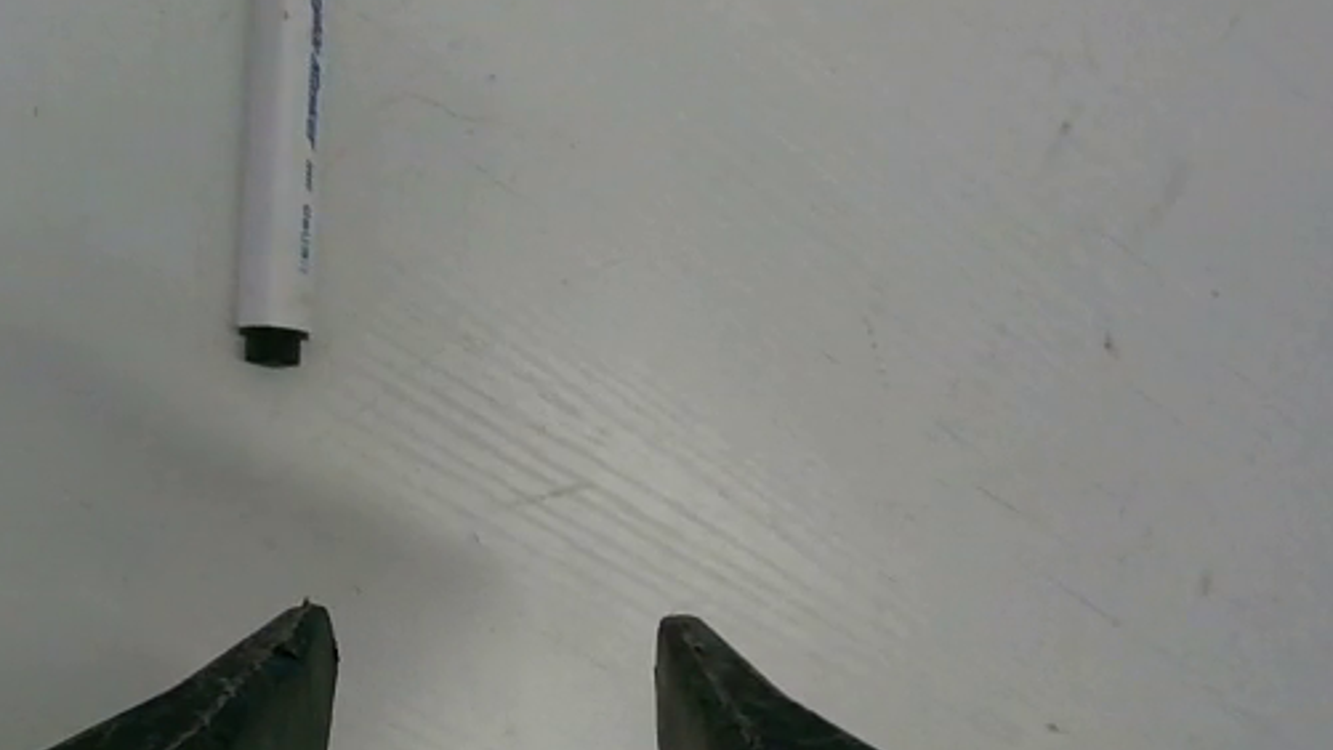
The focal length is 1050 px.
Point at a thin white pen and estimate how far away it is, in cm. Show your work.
Position in the image: (283, 113)
Edges: (242, 117), (319, 120)
Size in pixels = √((319 - 242)² + (120 - 117)²) = 77 px
Real size ≈ 1.4 cm
Distance from the camera = focal length × real size / size in pixels = 1050 × 1.4 / 77 = 19.1 cm
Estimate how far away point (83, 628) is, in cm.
19.5
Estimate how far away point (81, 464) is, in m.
0.192
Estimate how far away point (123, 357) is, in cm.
19.1
